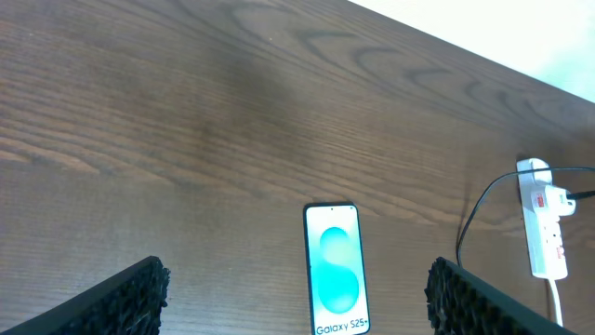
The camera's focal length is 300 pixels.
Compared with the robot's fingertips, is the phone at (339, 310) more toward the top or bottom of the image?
bottom
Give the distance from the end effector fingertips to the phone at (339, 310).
0.30 m
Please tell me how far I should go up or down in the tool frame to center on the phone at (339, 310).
down: 0.24 m
